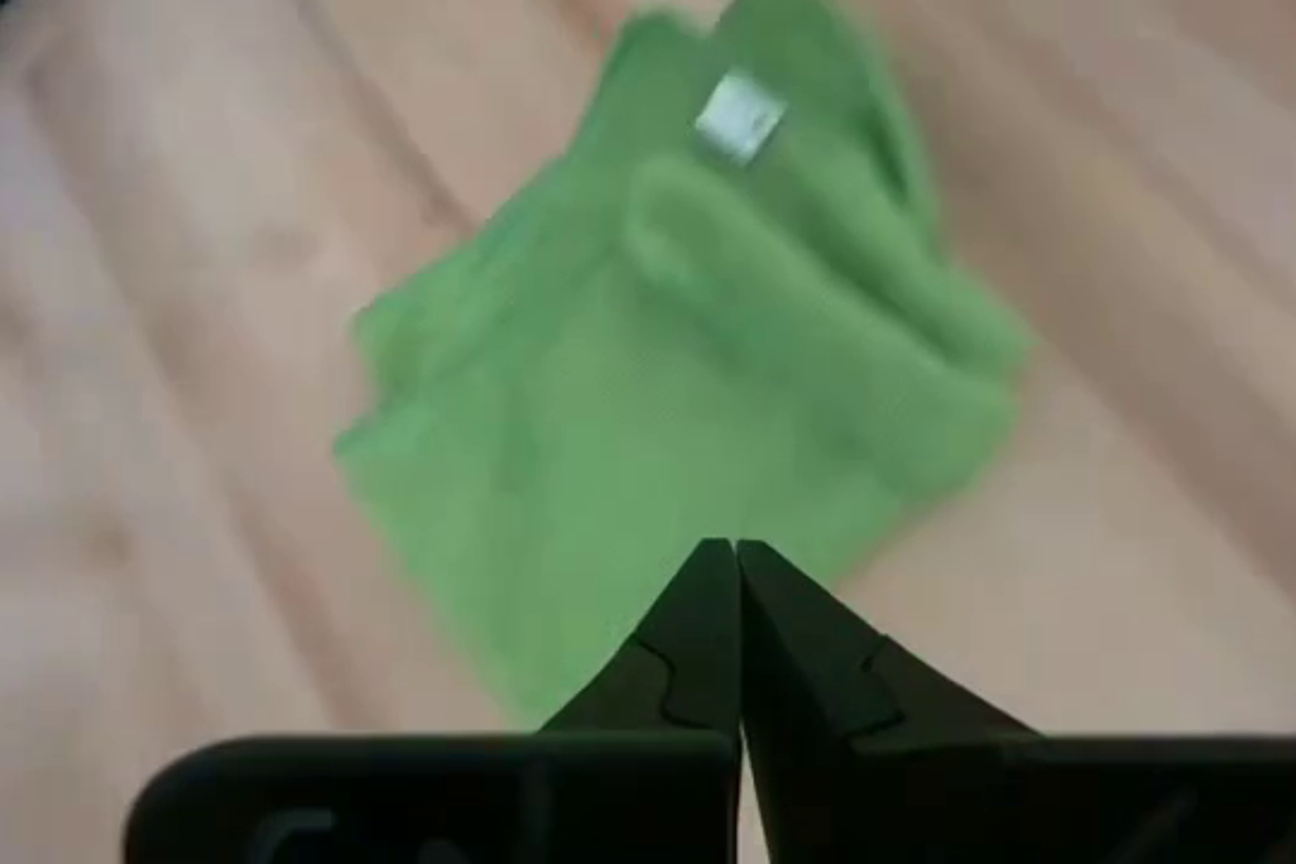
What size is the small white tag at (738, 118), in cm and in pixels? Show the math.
Physical size ≈ 2.5 cm
Opposite edges: (716, 154), (760, 85)
Size in pixels = √((760 − 716)² + (154 − 85)²) = 82 px
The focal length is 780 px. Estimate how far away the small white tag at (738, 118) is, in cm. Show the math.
Distance = focal length × physical size / size in pixels = 780 × 2.5 / 82 = 23.8 cm
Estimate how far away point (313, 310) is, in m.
0.29
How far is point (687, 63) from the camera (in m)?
0.25
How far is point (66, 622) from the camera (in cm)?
30.2
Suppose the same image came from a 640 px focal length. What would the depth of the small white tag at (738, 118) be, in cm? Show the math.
Distance = focal length × physical size / size in pixels = 640 × 2.5 / 82 = 19.5 cm
